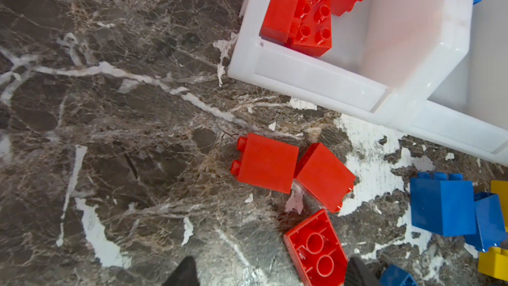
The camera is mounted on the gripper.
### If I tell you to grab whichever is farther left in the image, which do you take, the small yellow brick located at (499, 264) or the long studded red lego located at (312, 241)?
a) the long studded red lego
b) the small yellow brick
a

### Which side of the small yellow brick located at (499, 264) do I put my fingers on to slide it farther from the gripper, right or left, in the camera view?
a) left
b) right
a

